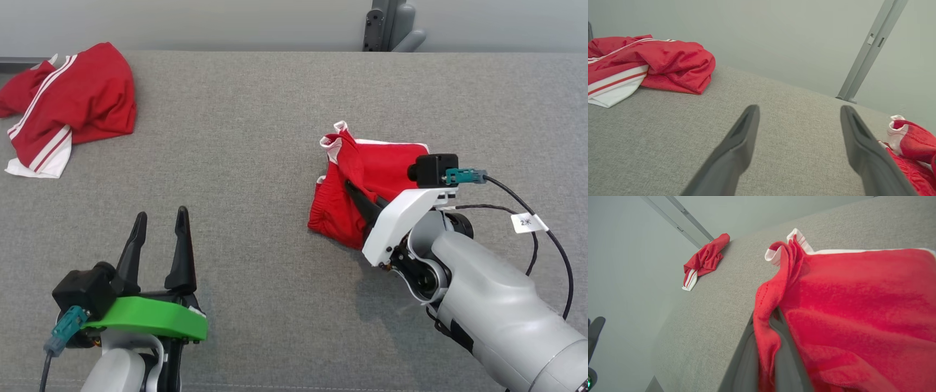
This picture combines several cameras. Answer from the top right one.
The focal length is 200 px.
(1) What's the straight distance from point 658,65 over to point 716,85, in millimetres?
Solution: 94 mm
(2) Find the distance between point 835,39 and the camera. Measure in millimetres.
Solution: 633 mm
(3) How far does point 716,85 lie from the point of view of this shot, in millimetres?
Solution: 366 mm
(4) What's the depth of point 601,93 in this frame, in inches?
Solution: 11.2 in
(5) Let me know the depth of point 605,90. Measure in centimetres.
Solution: 28.6 cm
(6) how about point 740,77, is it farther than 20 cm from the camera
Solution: yep
